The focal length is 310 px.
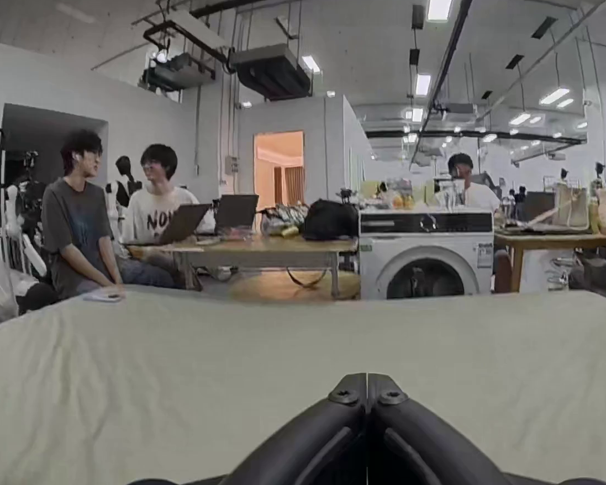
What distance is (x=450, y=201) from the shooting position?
1.281 meters

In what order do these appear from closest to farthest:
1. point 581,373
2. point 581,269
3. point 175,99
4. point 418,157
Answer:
point 581,373 → point 581,269 → point 175,99 → point 418,157

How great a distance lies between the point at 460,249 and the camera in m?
1.193

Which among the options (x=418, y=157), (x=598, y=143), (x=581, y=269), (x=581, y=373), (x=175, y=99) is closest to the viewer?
(x=581, y=373)

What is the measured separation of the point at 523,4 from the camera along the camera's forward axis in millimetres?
3981

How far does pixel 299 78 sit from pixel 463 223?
5.335 m

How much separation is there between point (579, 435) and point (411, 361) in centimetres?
35.3

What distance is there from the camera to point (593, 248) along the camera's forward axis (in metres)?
1.028

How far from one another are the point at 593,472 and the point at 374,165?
7.794 metres

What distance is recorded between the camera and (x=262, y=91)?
18.941 ft

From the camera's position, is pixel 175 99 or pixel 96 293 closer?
pixel 96 293

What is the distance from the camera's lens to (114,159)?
447.3 cm

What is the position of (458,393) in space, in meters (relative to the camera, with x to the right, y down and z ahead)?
(0.247, 0.255, 0.438)

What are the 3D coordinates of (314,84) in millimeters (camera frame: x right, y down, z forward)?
(142, -3692, 6815)

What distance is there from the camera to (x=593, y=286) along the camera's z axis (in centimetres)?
98.5

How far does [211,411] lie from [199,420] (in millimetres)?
29

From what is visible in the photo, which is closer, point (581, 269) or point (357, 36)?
point (581, 269)

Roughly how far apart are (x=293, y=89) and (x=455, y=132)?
4175 mm

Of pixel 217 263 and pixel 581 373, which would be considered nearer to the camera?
pixel 581 373

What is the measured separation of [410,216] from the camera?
1.245m

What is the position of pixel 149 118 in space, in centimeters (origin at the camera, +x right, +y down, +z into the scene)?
(-288.7, -220.5, 513.4)

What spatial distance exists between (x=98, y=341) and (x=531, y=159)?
27.453 ft

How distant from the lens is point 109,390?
0.489 meters
